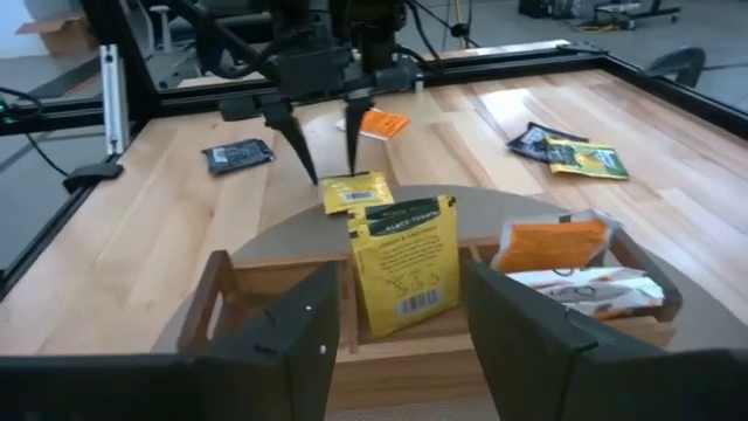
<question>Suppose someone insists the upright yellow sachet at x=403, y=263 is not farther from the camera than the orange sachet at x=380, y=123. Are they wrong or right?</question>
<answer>right</answer>
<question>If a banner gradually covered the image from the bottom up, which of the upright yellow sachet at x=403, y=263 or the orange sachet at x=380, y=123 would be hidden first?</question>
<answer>the upright yellow sachet</answer>
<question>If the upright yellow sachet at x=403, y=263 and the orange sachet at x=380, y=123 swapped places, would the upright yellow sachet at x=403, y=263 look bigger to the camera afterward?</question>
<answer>no</answer>
